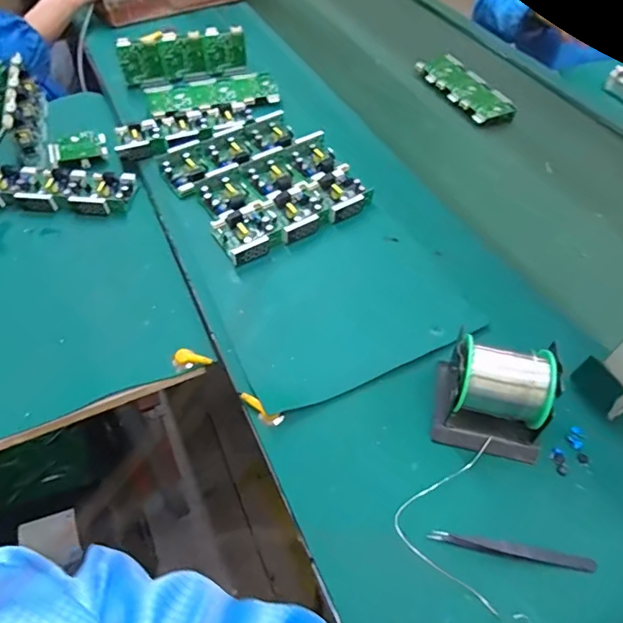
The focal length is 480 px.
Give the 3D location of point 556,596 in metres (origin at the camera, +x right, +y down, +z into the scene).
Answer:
(0.186, 0.215, 0.364)

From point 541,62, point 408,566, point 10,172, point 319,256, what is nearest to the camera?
point 408,566

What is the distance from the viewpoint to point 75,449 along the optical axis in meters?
1.010

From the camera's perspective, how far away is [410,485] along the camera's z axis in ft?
1.369

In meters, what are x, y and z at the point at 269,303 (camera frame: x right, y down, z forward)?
(-0.047, -0.008, 0.541)

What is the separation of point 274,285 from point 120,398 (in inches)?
8.00

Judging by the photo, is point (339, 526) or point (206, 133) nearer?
point (339, 526)

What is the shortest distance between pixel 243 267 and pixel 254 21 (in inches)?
25.12

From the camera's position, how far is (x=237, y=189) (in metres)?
0.627

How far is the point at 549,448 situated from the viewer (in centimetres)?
43.8

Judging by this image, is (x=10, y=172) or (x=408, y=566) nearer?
(x=408, y=566)

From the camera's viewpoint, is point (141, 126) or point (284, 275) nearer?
point (284, 275)

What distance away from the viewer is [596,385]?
1.443 ft

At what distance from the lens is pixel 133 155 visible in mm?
680

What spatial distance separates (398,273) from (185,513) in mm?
849

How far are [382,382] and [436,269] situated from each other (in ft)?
0.564

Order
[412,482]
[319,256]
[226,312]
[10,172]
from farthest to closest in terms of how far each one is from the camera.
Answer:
[10,172]
[319,256]
[226,312]
[412,482]

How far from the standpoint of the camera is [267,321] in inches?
20.84

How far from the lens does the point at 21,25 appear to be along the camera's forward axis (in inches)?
32.93

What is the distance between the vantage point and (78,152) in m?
0.681

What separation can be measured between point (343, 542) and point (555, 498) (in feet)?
0.610

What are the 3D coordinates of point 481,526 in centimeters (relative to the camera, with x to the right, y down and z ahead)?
(13.9, 17.6, 39.2)

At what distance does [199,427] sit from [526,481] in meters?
0.934
